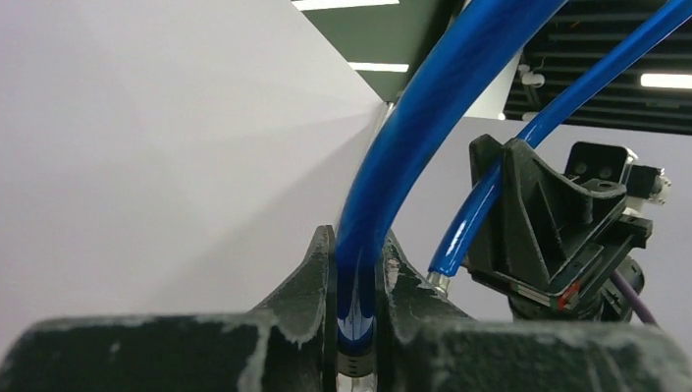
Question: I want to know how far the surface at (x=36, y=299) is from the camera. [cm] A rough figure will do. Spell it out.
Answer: sixty-eight centimetres

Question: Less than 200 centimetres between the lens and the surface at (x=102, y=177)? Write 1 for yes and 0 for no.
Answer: 1

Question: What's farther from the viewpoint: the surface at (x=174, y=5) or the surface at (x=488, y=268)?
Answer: the surface at (x=174, y=5)

